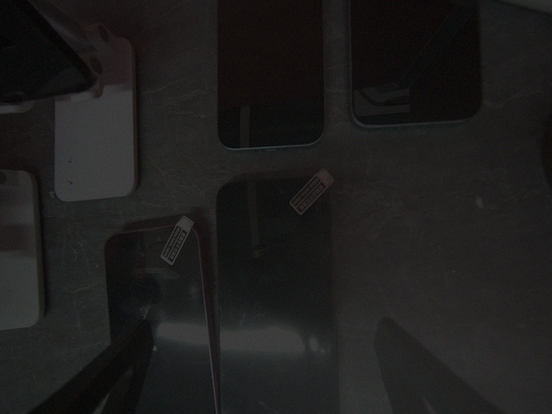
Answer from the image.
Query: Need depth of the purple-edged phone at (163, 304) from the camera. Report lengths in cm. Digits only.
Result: 15
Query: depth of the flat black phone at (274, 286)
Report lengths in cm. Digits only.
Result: 14
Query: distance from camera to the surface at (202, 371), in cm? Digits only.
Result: 15
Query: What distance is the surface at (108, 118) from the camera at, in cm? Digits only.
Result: 16
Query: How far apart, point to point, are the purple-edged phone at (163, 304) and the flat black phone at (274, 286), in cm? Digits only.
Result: 7
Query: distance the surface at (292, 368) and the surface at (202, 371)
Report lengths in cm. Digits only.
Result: 6
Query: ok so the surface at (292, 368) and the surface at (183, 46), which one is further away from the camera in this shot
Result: surface at (183, 46)
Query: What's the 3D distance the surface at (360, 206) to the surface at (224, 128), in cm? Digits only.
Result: 10
